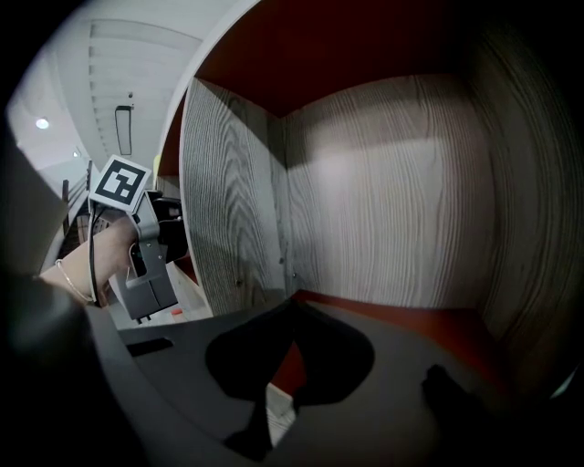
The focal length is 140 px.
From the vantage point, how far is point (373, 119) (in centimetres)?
11.0

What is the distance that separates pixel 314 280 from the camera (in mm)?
189

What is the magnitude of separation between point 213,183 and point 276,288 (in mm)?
136

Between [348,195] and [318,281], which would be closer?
[348,195]

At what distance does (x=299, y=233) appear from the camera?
18.7cm

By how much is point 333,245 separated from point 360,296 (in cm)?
7.5

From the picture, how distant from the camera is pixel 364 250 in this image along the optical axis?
5.72 inches

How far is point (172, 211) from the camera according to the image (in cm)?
16.5

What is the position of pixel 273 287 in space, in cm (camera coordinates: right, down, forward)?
(-2.8, 6.7, 16.2)

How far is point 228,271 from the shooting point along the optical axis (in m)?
0.115

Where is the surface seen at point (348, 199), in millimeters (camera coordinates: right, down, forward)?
(58, -38, 145)

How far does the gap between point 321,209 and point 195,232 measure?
0.133 metres

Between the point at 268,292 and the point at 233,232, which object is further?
the point at 268,292

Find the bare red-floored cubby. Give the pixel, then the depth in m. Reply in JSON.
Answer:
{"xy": [391, 319], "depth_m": 0.127}

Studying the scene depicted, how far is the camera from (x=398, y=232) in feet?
0.401

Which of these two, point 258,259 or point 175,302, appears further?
point 175,302

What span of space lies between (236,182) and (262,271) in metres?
0.097

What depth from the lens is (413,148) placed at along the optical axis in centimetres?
9.6
